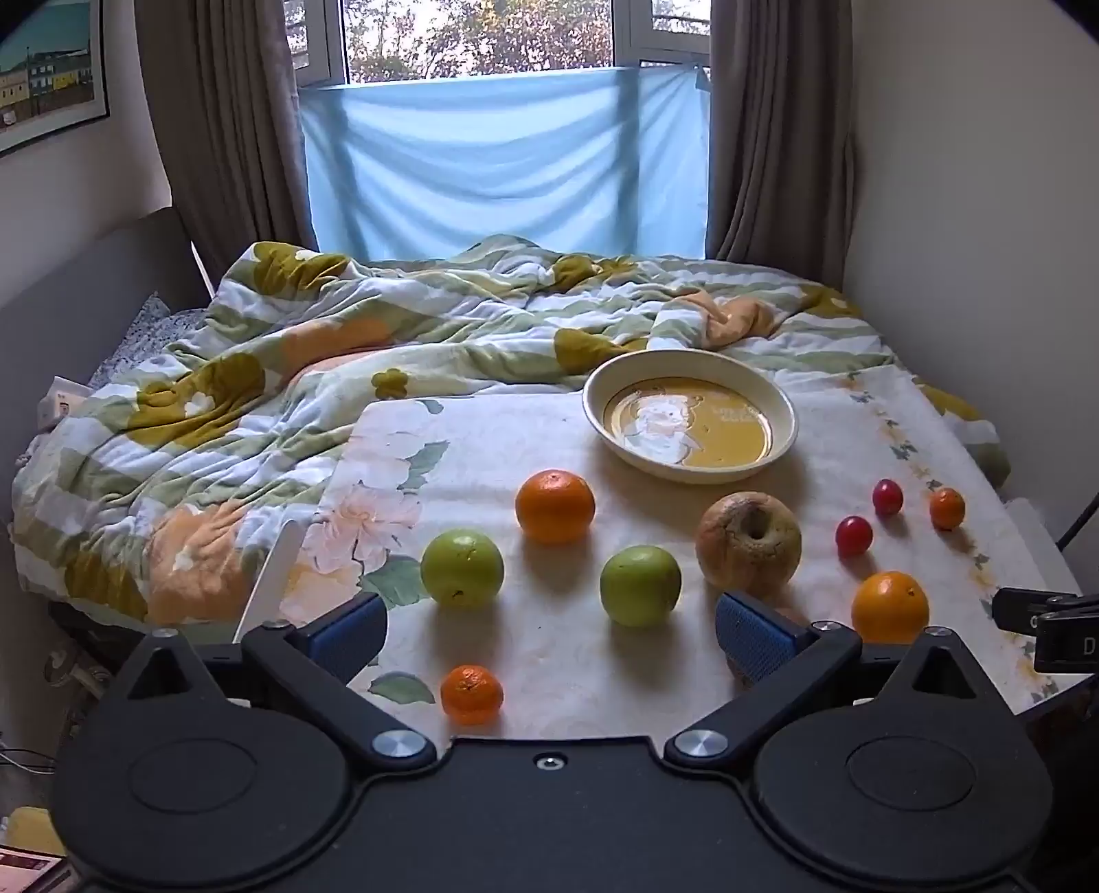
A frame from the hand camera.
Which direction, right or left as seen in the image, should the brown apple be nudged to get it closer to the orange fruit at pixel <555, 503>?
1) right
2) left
2)
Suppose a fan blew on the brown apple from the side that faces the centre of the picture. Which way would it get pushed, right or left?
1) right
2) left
1)
